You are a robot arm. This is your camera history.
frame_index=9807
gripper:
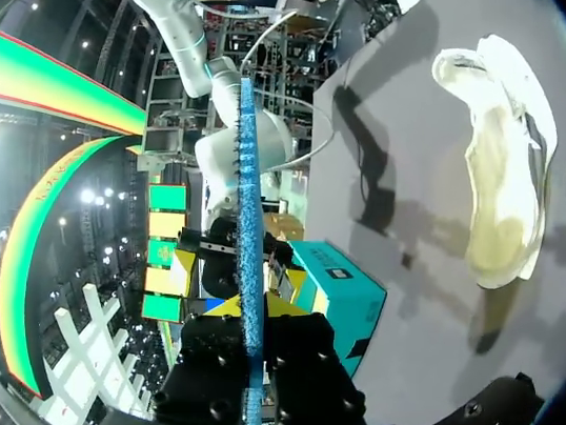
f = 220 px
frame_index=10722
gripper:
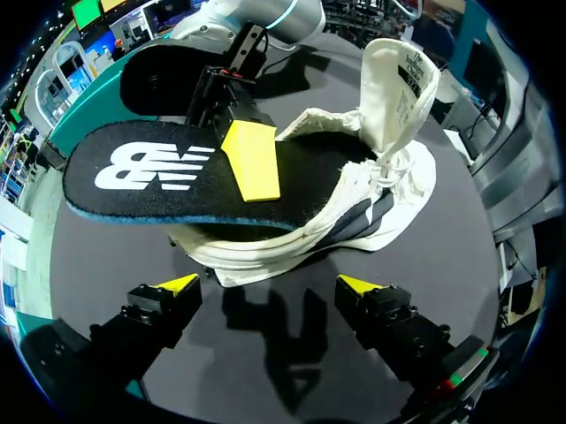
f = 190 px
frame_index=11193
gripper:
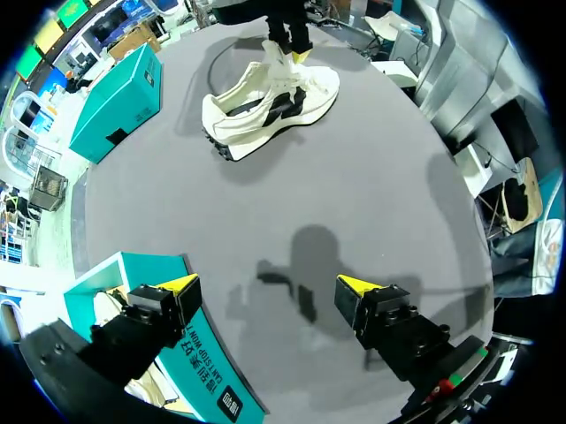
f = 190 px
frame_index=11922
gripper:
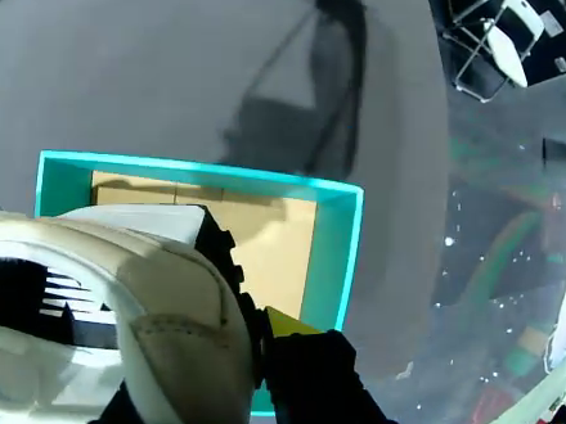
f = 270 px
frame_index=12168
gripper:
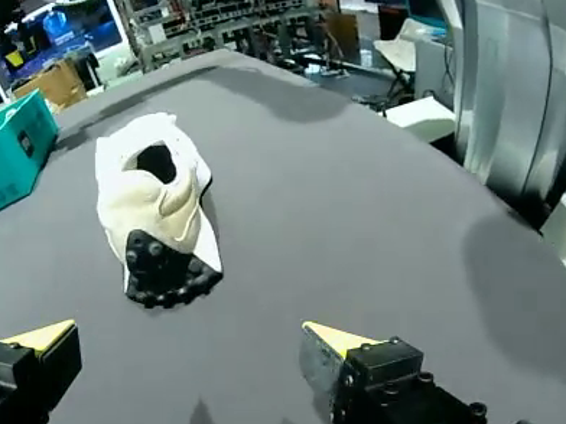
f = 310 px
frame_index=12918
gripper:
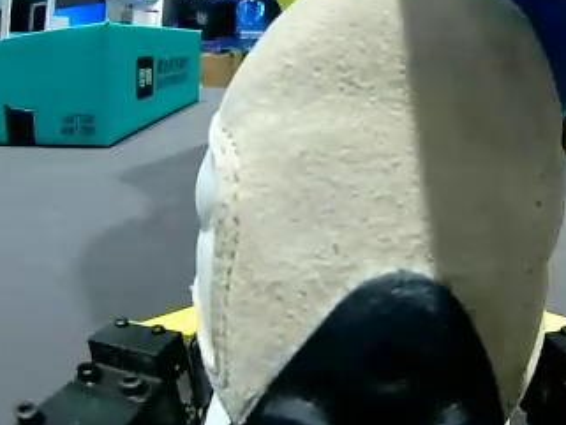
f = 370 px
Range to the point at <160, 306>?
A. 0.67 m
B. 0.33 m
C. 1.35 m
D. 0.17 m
D
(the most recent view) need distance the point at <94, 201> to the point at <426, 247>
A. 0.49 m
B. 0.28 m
B
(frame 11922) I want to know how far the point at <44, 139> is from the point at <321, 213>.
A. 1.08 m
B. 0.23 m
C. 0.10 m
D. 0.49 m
D
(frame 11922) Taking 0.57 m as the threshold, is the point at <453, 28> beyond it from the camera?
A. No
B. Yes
B
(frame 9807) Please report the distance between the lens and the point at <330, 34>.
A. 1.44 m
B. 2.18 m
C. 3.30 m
B
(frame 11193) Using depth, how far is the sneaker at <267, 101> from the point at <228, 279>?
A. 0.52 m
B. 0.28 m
B
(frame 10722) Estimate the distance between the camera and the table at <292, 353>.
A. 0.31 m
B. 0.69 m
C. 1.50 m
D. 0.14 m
D
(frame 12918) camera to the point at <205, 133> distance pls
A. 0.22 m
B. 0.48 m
B
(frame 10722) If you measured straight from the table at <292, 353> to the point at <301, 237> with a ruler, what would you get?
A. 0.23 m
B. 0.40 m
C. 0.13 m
C
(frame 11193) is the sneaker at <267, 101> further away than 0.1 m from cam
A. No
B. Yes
B
